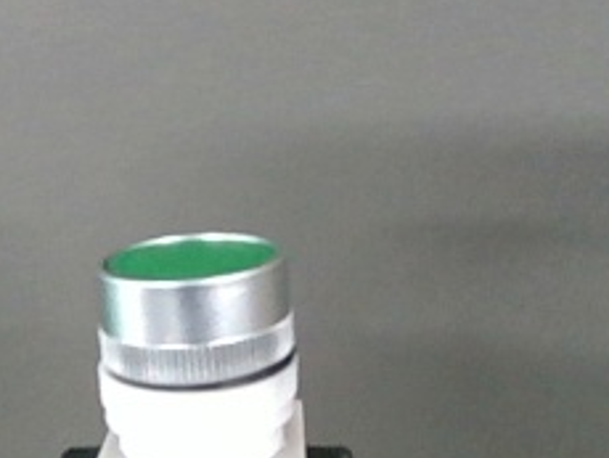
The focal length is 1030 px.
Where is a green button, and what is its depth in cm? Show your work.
Location: (197, 258)
Edge pixels: (104, 264), (275, 251)
Span in the image = sqrt((275 - 104)**2 + (264 - 251)**2) = 171 px
Physical span ~ 2.6 cm
Depth = focal length * physical span / span in the image = 1030 * 2.6 / 171 = 15.7 cm
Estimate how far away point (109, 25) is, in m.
0.251
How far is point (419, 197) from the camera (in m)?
0.259
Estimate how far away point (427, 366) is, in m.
0.268
